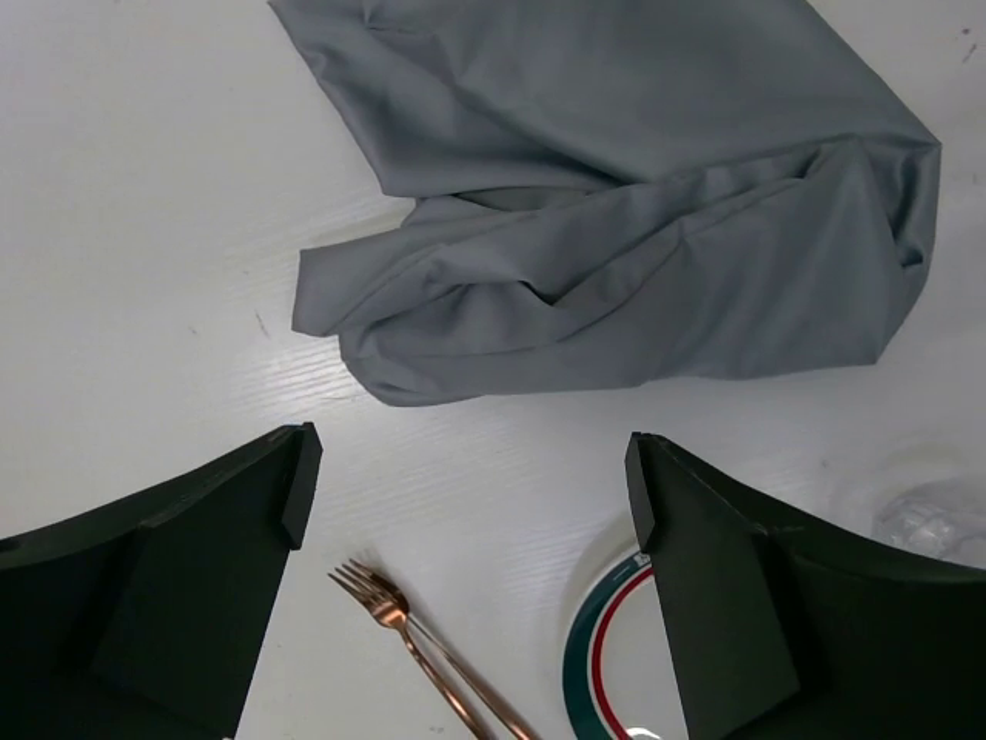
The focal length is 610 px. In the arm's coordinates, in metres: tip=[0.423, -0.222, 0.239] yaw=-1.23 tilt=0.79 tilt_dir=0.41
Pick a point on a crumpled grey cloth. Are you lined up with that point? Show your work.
Crumpled grey cloth: at (646, 232)
Going straight down, the gripper lands at: (507, 372)
Gap right in the image: about 0.075 m
Gap up in the image: about 0.079 m
Image right, in the arm's axes = (cos(yaw), sin(yaw)) = (cos(-1.23), sin(-1.23)) = (0.334, -0.942)
Image up, in the arm's axes = (-sin(yaw), cos(yaw)) = (0.942, 0.334)
Move = gap right * image right + gap up * image up = 0.075 * (0.334, -0.942) + 0.079 * (0.942, 0.334) = (0.099, -0.044) m
New position = tip + move = (0.423, -0.222) + (0.099, -0.044) = (0.522, -0.266) m
Length of the move = sqrt(0.099^2 + (-0.044)^2) = 0.108 m
Lined up (within 0.02 m)? 0.108 >= 0.02, so no
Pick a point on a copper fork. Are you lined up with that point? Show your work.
Copper fork: at (389, 614)
Going straight down, the gripper lands at: (507, 372)
Gap right in the image: about -0.078 m
Gap up in the image: about -0.162 m
Image right, in the arm's axes = (cos(yaw), sin(yaw)) = (cos(-1.23), sin(-1.23)) = (0.334, -0.942)
Image up, in the arm's axes = (-sin(yaw), cos(yaw)) = (0.942, 0.334)
Move = gap right * image right + gap up * image up = -0.078 * (0.334, -0.942) + (-0.162) * (0.942, 0.334) = (-0.179, 0.019) m
New position = tip + move = (0.423, -0.222) + (-0.179, 0.019) = (0.244, -0.203) m
Length of the move = sqrt((-0.179)^2 + 0.019^2) = 0.180 m
Lined up (within 0.02 m)? 0.180 >= 0.02, so no
